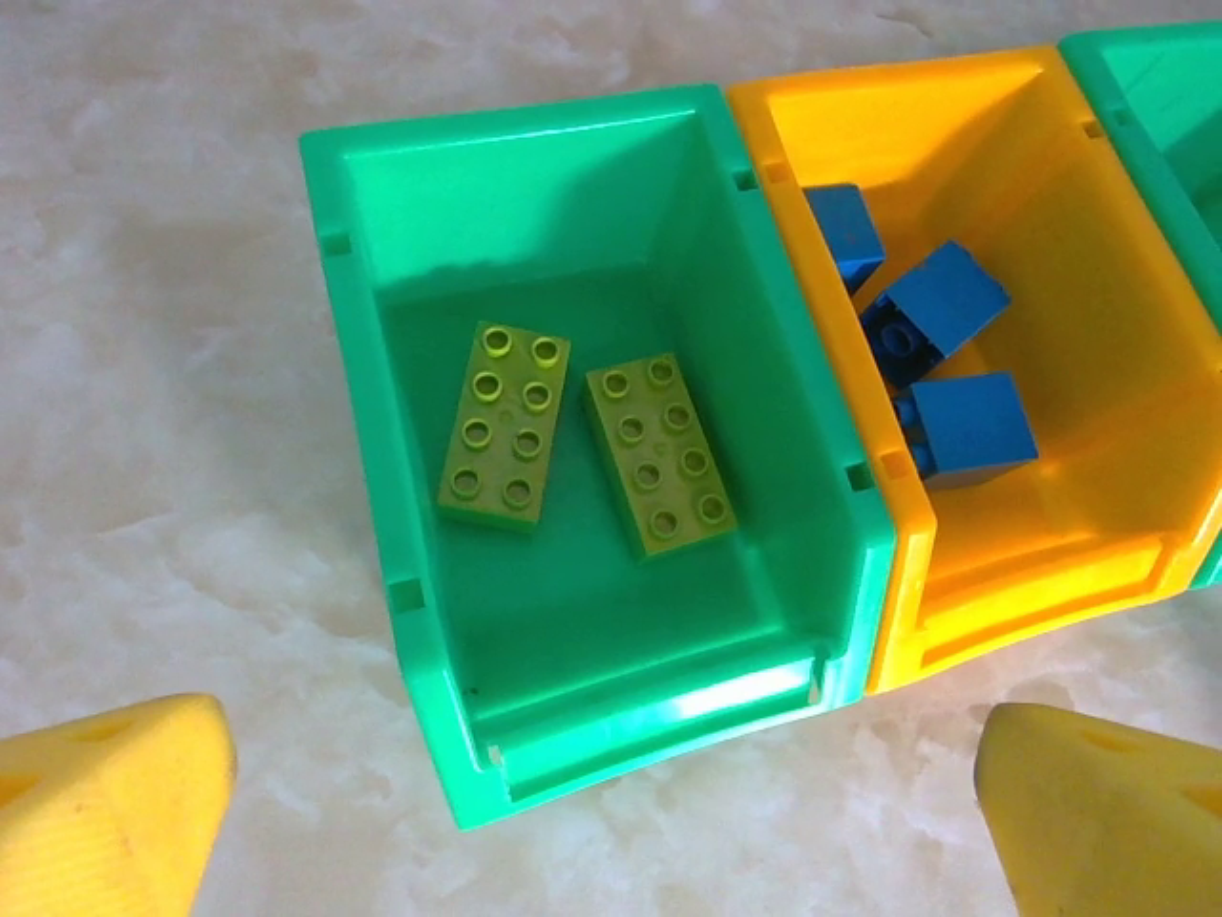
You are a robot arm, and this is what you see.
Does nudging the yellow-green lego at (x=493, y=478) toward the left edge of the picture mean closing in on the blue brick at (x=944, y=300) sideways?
no
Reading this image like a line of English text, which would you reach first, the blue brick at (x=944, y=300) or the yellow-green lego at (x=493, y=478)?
the yellow-green lego
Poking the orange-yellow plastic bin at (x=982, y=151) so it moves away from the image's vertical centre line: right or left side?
left
